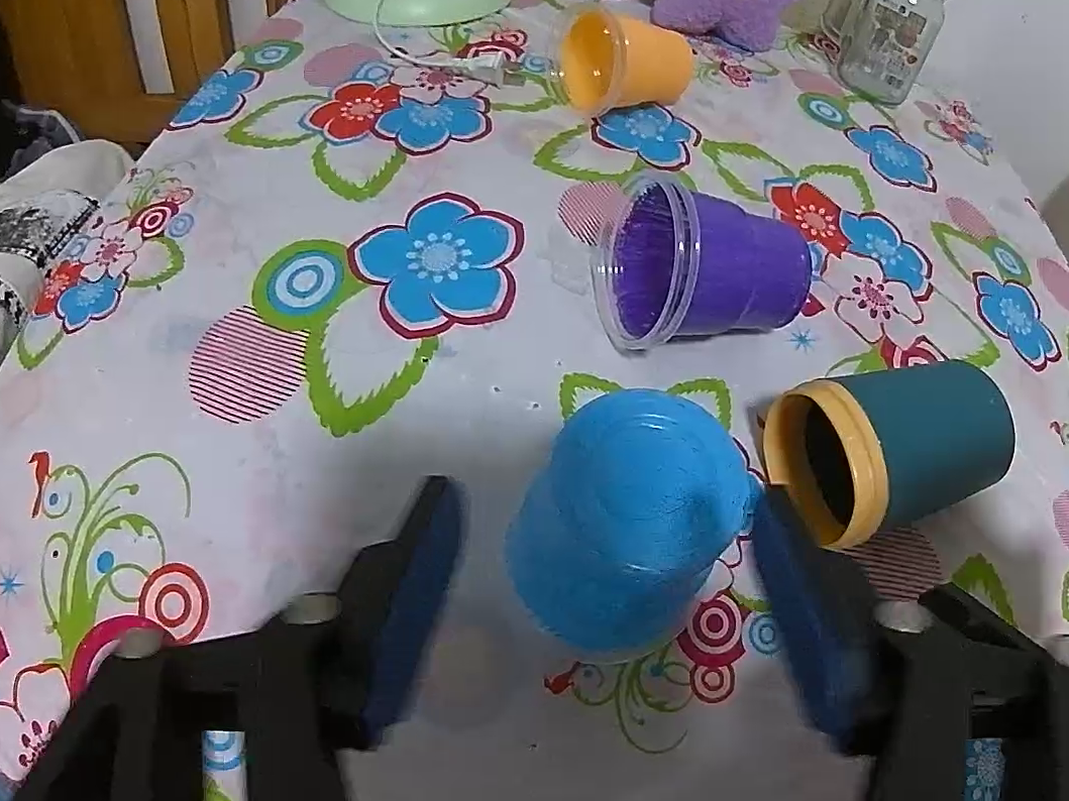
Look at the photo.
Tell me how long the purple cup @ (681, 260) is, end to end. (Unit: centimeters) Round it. 10 centimeters
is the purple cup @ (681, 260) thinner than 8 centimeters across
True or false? True
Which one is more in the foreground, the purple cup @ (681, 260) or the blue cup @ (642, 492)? The blue cup
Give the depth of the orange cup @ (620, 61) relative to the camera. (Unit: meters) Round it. 0.35 meters
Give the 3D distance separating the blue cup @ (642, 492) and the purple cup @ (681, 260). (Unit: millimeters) 106 millimeters
